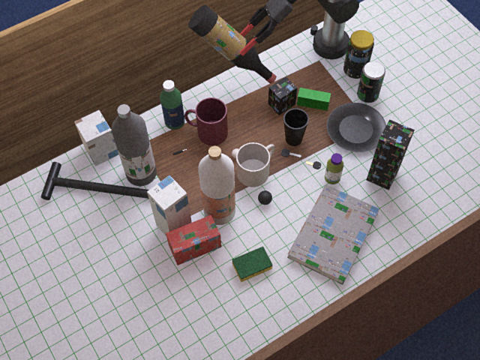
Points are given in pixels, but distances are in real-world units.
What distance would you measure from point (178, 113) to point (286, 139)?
0.32m

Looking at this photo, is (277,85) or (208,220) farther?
(277,85)

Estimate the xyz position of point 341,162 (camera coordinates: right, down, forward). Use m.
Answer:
(0.275, -0.048, 1.800)

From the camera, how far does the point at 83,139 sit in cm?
181.8

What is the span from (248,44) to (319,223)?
0.53 metres

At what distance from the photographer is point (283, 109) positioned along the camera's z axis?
77.60 inches

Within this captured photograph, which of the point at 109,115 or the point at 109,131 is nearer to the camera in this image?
the point at 109,131

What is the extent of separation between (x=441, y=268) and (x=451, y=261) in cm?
3.1

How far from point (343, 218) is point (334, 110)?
361 millimetres

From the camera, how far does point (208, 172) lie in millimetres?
1595

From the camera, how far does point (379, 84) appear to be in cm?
193.0

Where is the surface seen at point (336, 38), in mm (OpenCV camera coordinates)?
(295, -432, 2034)

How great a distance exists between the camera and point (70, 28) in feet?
6.64

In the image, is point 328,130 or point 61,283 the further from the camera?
point 328,130

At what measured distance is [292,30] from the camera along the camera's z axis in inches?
106.53

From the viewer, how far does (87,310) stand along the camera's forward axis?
5.570 ft

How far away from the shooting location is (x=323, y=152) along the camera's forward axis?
6.303 feet

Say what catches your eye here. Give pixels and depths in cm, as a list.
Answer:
- hammer (85, 185): 184.8 cm
- mug (253, 161): 190.4 cm
